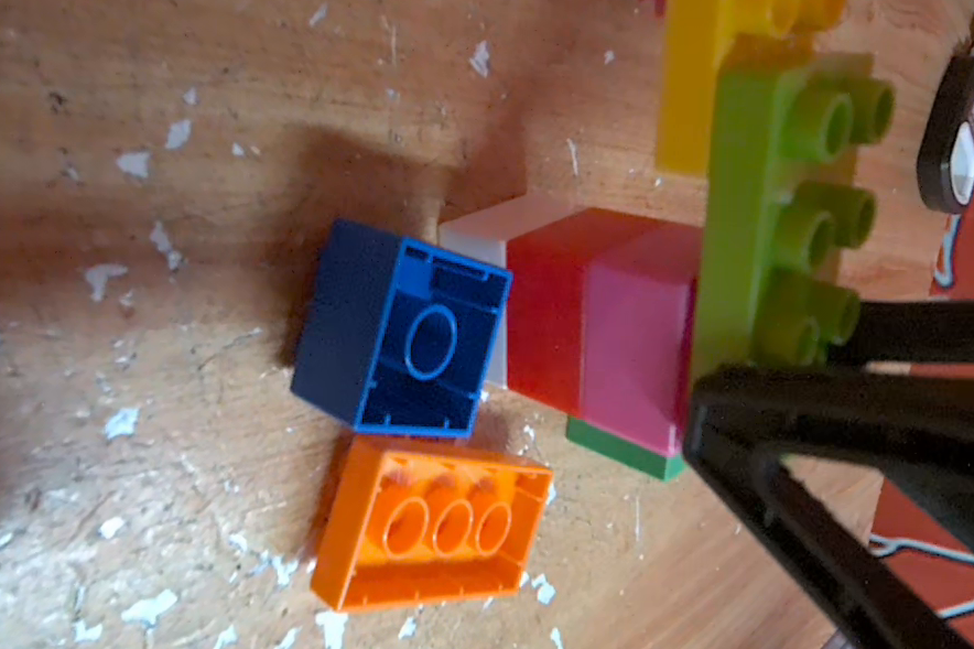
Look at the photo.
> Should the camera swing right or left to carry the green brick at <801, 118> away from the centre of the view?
left
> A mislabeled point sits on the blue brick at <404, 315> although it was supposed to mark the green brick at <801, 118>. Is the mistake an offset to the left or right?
left
